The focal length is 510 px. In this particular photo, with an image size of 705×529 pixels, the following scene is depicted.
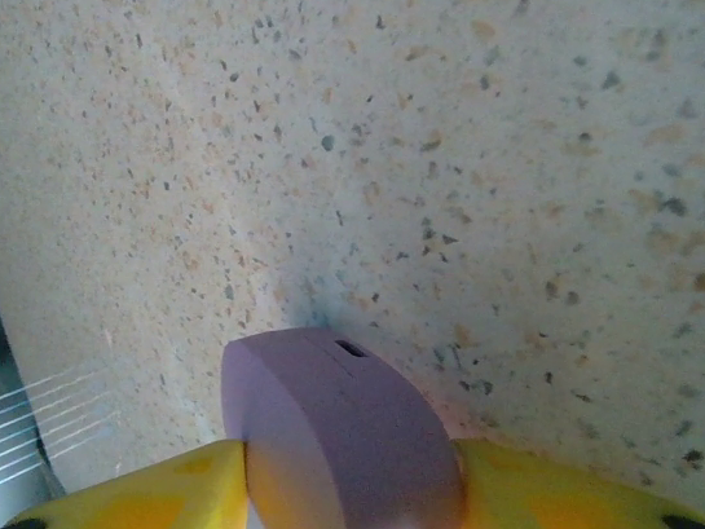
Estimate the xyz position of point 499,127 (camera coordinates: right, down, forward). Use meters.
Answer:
(0.021, -0.020, 0.073)

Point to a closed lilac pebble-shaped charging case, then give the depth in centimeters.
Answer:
[340, 459], 7.2 centimeters

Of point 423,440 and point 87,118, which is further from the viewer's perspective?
point 87,118

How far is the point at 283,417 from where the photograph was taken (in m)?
0.081

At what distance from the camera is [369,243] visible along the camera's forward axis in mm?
98

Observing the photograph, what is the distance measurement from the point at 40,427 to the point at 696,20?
63.3 cm

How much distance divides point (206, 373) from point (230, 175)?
78 mm

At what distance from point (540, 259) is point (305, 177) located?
0.170 ft

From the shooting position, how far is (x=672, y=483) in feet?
0.228

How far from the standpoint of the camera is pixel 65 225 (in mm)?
241

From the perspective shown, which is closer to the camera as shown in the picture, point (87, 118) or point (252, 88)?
point (252, 88)

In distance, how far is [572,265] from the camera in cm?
7.1

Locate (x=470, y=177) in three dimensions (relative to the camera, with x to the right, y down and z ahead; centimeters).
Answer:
(1.8, -1.3, 7.9)

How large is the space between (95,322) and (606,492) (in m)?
0.248

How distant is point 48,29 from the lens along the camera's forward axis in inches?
7.22

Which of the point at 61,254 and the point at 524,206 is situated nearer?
the point at 524,206

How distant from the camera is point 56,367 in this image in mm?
369

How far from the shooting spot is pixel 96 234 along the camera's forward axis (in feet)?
0.695
